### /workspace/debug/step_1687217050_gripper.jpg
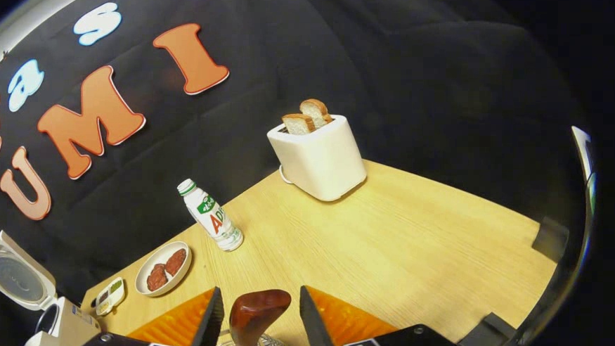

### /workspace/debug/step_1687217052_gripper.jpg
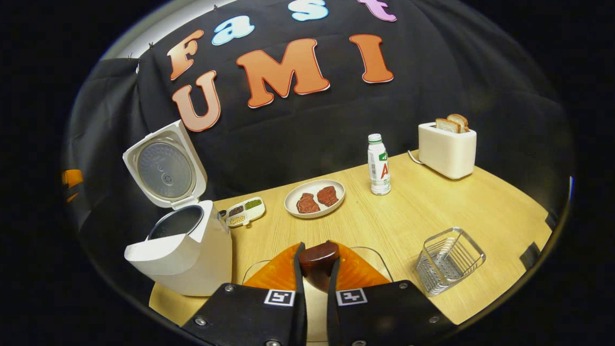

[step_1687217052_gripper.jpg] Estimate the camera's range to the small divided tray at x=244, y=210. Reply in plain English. The photo places the small divided tray at x=244, y=210 at a depth of 23.4 in.
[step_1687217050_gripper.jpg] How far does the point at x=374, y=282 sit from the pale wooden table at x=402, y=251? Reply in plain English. The vector from the pale wooden table at x=402, y=251 to the point at x=374, y=282 has a length of 2.4 in.
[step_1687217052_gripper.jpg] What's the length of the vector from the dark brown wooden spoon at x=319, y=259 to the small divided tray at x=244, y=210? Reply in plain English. The direct distance between the dark brown wooden spoon at x=319, y=259 and the small divided tray at x=244, y=210 works out to 21.9 in.
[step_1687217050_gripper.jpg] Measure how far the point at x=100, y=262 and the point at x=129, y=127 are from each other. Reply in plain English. From the point at x=100, y=262 to the point at x=129, y=127 it is 26.0 in.
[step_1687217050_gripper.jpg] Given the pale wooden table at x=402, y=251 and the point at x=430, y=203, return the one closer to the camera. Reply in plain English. Weighing the pale wooden table at x=402, y=251 against the point at x=430, y=203 for camera distance, the nearer is the pale wooden table at x=402, y=251.
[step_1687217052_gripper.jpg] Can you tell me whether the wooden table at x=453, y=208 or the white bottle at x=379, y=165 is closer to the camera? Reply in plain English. Looking at the wooden table at x=453, y=208 and the white bottle at x=379, y=165, the camera sits closer to the wooden table.
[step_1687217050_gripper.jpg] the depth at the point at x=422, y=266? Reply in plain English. The distance between the camera and the point at x=422, y=266 comes out to 9.2 in.
